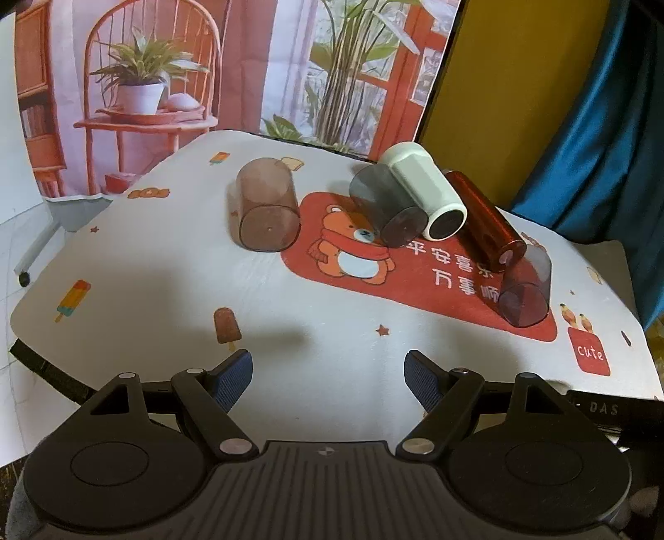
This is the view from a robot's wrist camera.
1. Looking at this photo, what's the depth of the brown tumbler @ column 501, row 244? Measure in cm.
35 centimeters
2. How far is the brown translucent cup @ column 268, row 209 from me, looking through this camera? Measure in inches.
11 inches
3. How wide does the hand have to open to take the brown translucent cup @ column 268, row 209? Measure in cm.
6 centimeters
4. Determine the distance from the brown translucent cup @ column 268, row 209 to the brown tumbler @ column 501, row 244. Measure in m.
0.29 meters
